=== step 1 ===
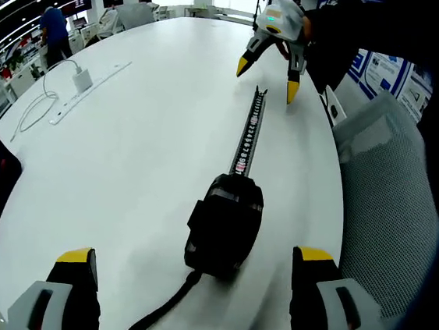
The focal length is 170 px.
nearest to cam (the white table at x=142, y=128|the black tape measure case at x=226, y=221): The black tape measure case.
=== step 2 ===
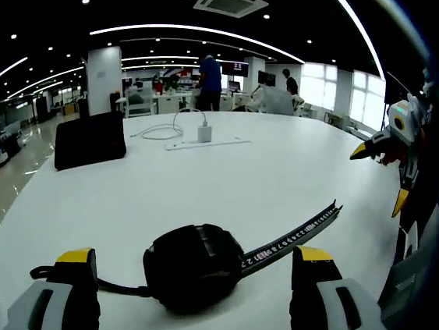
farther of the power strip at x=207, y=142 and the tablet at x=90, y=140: The power strip.
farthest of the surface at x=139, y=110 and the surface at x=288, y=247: The surface at x=139, y=110.
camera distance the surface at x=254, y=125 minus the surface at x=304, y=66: -412 cm.
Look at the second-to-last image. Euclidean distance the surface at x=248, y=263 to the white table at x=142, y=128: 24 cm.
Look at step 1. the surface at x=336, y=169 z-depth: 26 cm.
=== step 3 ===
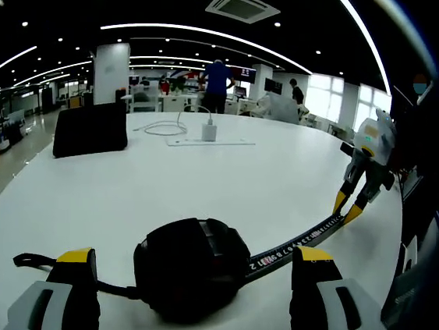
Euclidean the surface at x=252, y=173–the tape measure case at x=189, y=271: 30 cm.
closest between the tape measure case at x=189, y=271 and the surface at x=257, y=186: The tape measure case at x=189, y=271.
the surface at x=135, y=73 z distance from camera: 500 cm.
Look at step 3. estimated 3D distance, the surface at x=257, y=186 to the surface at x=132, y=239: 24 cm.
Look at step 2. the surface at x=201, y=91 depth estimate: 296 cm.
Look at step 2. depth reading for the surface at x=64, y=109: 375 cm.
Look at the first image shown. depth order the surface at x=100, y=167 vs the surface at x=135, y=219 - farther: The surface at x=100, y=167.
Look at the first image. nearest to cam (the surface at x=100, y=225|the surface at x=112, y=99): The surface at x=100, y=225.
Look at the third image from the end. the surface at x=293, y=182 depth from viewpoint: 23 cm.
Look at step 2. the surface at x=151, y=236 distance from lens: 20 cm.
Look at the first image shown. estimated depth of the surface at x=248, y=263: 16 cm.
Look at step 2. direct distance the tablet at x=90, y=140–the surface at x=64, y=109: 650 cm.
